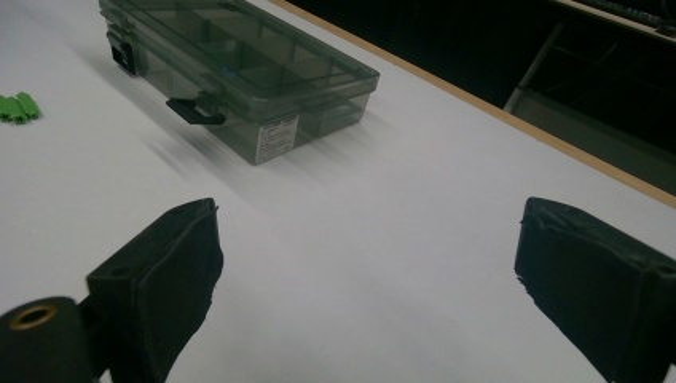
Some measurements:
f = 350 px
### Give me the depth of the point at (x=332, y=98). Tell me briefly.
Around 0.250 m.

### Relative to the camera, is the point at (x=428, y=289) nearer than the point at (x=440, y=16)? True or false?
true

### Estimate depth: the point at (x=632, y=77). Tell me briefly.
It's 1.341 m away.

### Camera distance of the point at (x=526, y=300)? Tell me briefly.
It's roughly 0.202 m from the lens.

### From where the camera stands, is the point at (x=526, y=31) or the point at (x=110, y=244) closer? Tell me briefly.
It's the point at (x=110, y=244).

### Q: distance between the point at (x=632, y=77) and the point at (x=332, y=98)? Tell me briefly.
About 1.631 m, straight-line.

